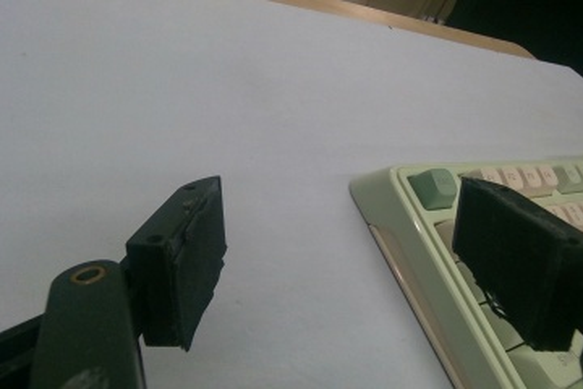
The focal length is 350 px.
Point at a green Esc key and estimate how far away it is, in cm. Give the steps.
Position in the image: (434, 185)
Edges: (428, 170), (441, 208)
Size in the image = sqrt((441 - 428)^2 + (208 - 170)^2) = 40 px
Physical size ≈ 1.9 cm
Depth = focal length * physical size / size in the image = 350 * 1.9 / 40 = 16.6 cm
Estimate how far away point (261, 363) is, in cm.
12.3
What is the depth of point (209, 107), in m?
0.200
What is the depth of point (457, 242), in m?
0.112
